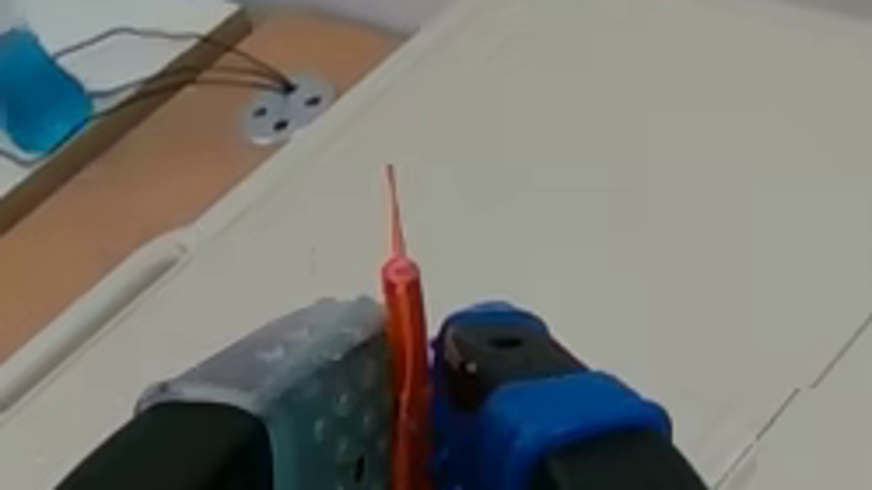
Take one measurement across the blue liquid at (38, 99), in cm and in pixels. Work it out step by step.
Physical span ≈ 9.0 cm
Edge pixels: (5, 32), (60, 142)
Span in the image = √((60 - 5)² + (142 - 32)²) = 123 px
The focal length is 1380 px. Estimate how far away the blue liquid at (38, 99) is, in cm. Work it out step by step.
Distance = focal length × physical span / span in the image = 1380 × 9.0 / 123 = 101.0 cm
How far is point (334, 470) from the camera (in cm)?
11.4
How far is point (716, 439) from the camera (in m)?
0.41
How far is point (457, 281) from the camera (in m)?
0.49
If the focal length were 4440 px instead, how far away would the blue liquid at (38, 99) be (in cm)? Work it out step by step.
Distance = focal length × physical span / span in the image = 4440 × 9.0 / 123 = 324.9 cm
